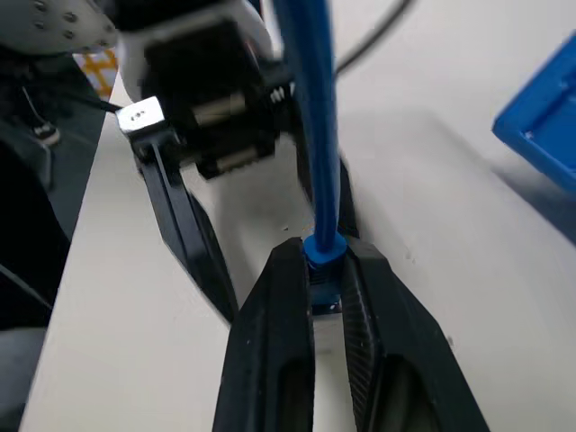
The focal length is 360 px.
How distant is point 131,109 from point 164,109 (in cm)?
1.3

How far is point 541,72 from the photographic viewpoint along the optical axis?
129mm

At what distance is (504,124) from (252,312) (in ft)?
0.421

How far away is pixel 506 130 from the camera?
0.138 meters

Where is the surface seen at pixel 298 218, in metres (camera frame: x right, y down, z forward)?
(0.007, 0.001, 0.179)

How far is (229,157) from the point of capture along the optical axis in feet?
0.472

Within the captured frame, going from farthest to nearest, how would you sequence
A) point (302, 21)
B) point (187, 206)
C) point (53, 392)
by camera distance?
1. point (53, 392)
2. point (187, 206)
3. point (302, 21)

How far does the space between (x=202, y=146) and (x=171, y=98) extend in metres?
0.020

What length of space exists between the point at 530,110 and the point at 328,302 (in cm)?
10.7

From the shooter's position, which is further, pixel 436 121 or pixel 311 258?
pixel 436 121

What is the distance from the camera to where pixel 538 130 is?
0.429ft

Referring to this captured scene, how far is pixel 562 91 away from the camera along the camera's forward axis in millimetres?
124

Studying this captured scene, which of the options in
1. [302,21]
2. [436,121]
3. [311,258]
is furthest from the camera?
[436,121]

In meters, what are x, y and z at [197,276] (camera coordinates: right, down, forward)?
(-0.027, 0.019, 0.114)

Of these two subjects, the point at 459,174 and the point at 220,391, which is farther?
the point at 459,174

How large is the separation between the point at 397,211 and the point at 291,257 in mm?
106

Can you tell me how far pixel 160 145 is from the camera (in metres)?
0.126

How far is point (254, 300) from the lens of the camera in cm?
6.9

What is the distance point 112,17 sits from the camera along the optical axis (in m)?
0.111

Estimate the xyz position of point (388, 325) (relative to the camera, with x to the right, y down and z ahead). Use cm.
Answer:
(1.9, 1.9, 6.3)

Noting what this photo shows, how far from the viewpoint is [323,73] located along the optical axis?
54 mm

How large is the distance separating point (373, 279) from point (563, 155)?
0.329 feet
